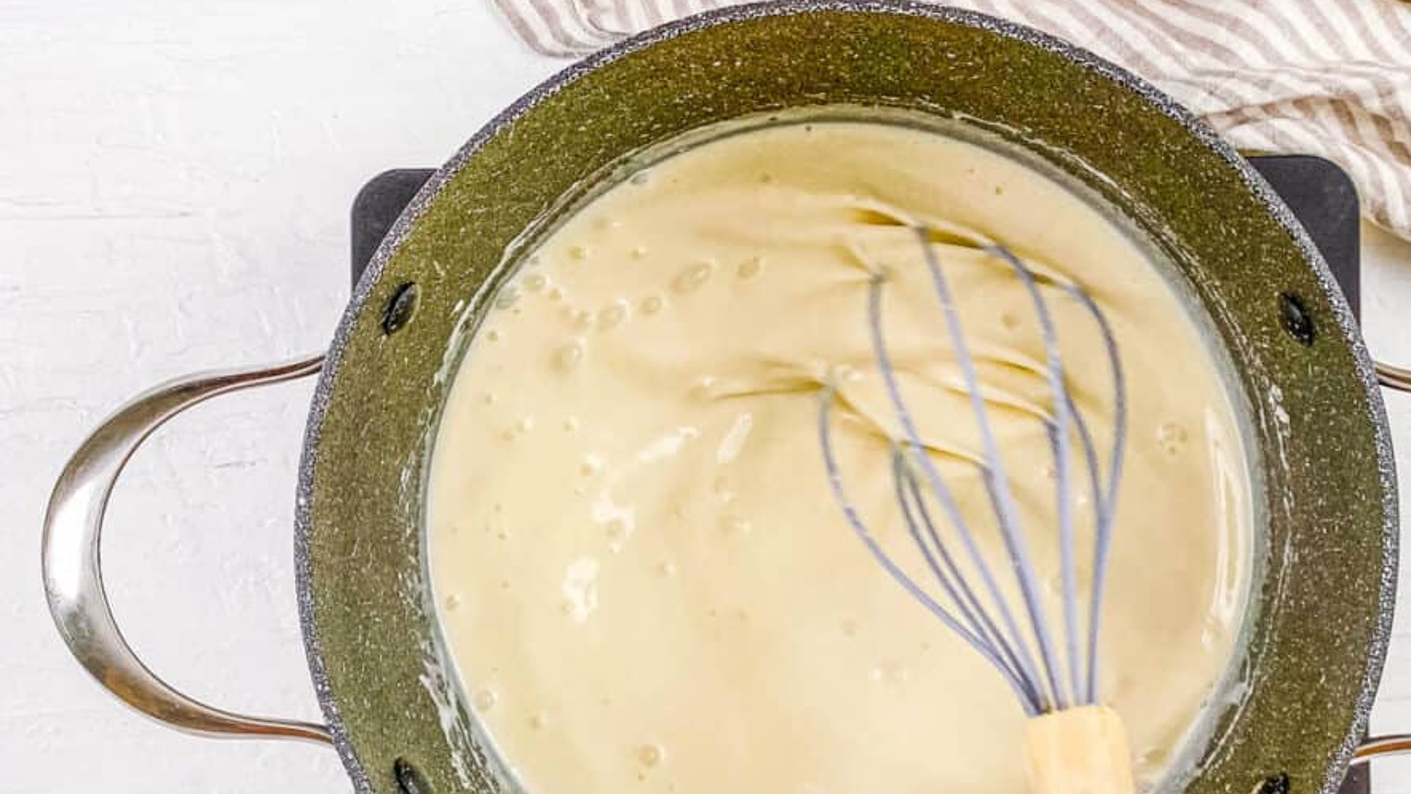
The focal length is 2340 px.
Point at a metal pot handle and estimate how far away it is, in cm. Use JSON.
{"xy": [83, 559], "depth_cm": 56.9}
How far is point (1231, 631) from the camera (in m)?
0.66
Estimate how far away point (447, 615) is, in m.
0.66
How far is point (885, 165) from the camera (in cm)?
65.8
